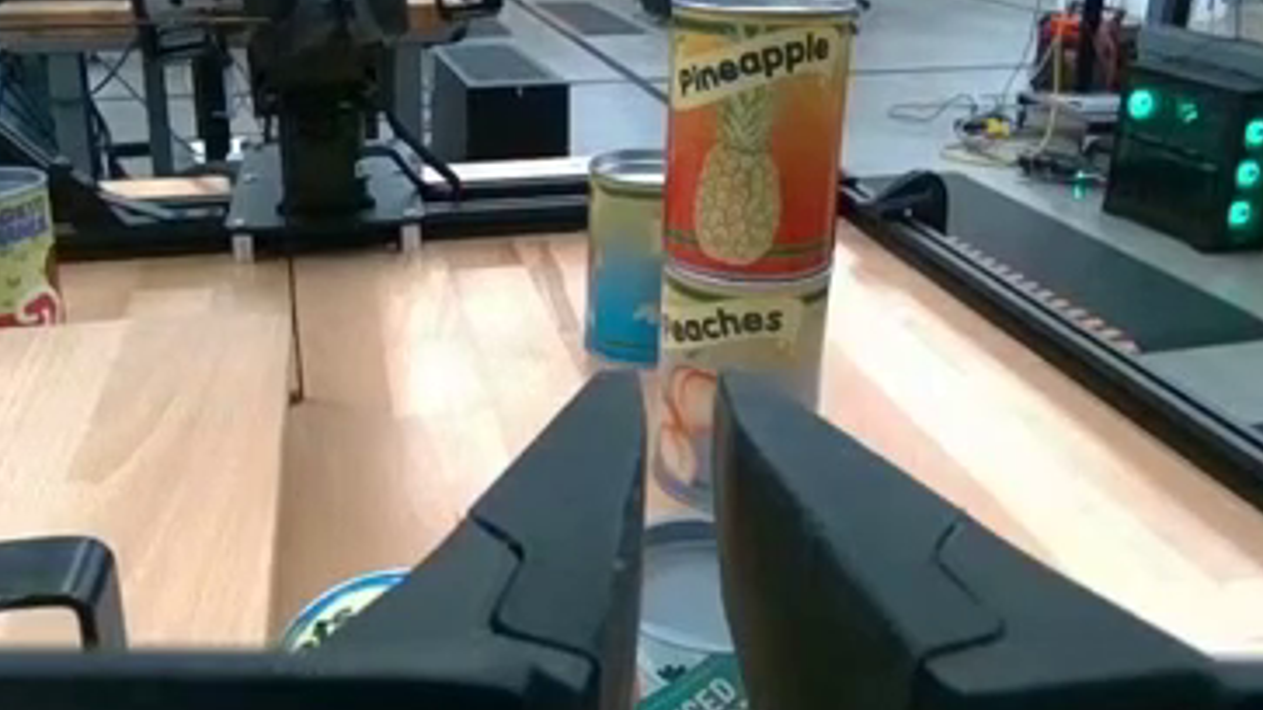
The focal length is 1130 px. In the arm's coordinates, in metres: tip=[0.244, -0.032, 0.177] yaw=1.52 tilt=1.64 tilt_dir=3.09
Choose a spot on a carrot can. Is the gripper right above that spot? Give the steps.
Carrot can: at (680, 697)
Where the gripper would land: below the picture
Error right in the picture ≈ 0.014 m
Error up in the picture ≈ 0.138 m
Picture right, in the arm's axes = (cos(yaw), sin(yaw)) = (cos(1.52), sin(1.52)) = (0.051, 0.999)
Picture up, in the arm's axes = (-sin(yaw), cos(yaw)) = (-0.999, 0.051)
Move = error right × picture right + error up × picture up = 0.014 × (0.051, 0.999) + 0.138 × (-0.999, 0.051) = (-0.137, 0.021) m
Target = tip + move = (0.244, -0.032) + (-0.137, 0.021) = (0.107, -0.011) m
Length of the move = √((-0.137)² + 0.021²) = 0.139 m
Lined up (within 0.02 m)? 0.139 ≥ 0.02, so no
